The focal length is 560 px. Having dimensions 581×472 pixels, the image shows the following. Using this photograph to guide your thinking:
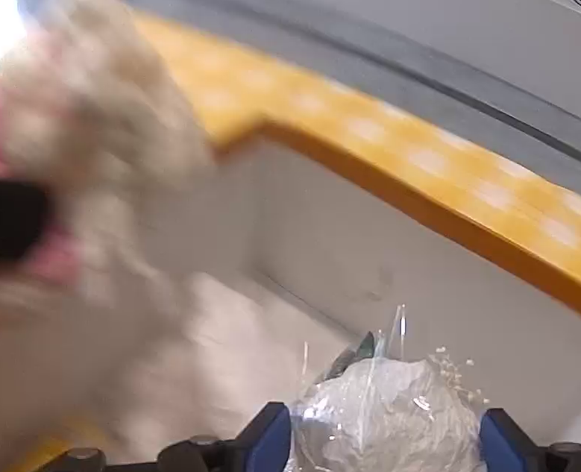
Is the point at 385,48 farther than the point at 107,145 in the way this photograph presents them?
Yes

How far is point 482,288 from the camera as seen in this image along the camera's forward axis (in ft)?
0.732

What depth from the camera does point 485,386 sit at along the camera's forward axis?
0.249 metres

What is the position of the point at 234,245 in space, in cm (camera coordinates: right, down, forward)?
(-3.1, 0.5, 30.9)

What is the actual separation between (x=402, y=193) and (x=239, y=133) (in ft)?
0.280

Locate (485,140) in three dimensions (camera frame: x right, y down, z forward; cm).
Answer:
(45.3, -23.3, 126.2)

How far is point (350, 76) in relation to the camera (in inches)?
56.58

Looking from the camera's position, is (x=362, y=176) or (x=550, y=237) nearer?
(x=362, y=176)

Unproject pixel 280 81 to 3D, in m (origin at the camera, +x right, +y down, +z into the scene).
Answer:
(-0.013, -0.146, 0.520)

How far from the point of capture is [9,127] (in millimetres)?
103

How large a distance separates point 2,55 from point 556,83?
158.2 centimetres

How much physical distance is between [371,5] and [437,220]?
5.361 ft

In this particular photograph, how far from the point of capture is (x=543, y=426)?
23.5 centimetres

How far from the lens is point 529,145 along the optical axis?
1.276 metres

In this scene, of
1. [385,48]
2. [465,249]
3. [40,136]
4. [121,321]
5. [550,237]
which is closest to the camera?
[40,136]

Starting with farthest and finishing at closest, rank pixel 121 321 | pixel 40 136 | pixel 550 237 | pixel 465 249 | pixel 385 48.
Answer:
pixel 385 48, pixel 550 237, pixel 121 321, pixel 465 249, pixel 40 136

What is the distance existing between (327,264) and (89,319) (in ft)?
0.393

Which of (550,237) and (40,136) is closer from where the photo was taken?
(40,136)

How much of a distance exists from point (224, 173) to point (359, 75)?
1249 mm

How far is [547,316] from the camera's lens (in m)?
0.207

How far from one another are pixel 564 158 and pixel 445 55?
0.538 meters

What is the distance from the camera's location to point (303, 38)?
1599 mm

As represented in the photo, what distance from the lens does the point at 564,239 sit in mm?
387
